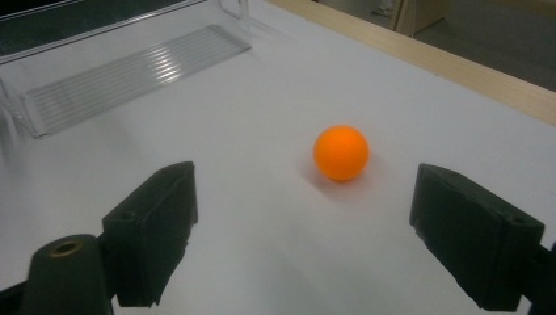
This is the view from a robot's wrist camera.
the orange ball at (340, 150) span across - 1.6 inches
